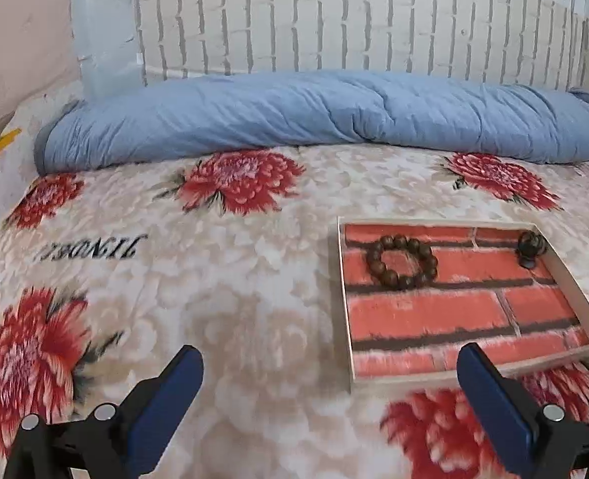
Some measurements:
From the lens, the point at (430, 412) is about nine inches away.
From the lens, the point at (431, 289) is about fourteen inches away.
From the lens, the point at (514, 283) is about thirteen inches away.
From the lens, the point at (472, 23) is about thirty-two inches away.
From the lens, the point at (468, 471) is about seven inches away.
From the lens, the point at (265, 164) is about twenty-five inches away.
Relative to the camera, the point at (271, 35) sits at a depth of thirty-six inches.
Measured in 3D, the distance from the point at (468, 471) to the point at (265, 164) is twenty-four inches.
